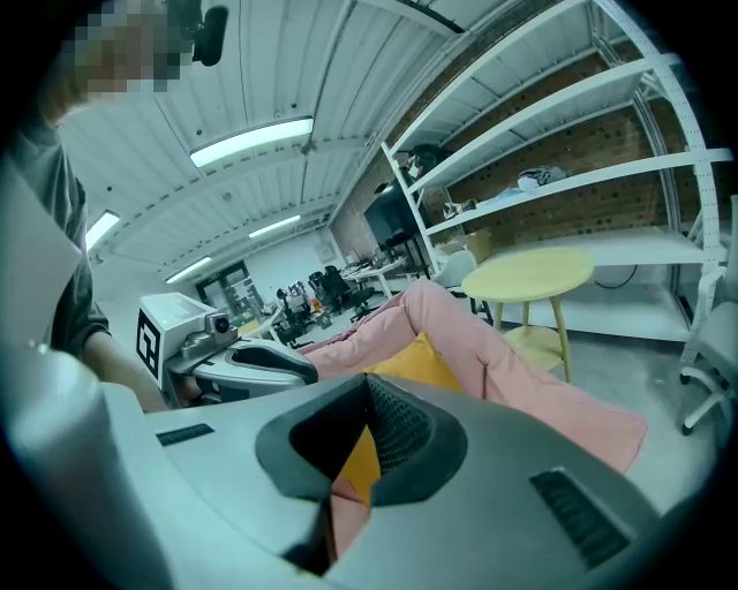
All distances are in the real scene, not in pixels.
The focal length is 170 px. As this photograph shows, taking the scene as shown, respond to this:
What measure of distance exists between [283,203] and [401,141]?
3.287 meters

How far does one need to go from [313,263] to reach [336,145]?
370.0 centimetres

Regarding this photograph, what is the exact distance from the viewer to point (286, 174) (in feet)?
8.366

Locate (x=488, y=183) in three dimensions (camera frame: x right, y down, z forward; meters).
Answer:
(1.181, -1.082, 1.346)

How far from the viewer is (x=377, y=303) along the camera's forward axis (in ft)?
12.393

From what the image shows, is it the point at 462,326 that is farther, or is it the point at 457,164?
the point at 457,164

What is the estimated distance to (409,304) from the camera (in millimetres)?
541

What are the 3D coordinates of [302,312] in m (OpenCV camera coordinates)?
(-1.628, 0.478, 4.173)

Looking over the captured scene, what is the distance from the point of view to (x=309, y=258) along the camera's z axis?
537.6 centimetres

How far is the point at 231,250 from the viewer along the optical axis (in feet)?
12.777

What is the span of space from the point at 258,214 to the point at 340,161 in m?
2.178

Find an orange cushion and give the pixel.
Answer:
[418,362]

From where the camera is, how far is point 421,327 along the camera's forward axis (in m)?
0.508

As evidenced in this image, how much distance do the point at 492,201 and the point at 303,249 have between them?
528.8cm

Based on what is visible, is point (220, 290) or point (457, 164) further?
point (220, 290)

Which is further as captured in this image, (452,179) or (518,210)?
(452,179)

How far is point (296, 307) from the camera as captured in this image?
4.180m

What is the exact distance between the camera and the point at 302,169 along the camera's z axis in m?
2.643
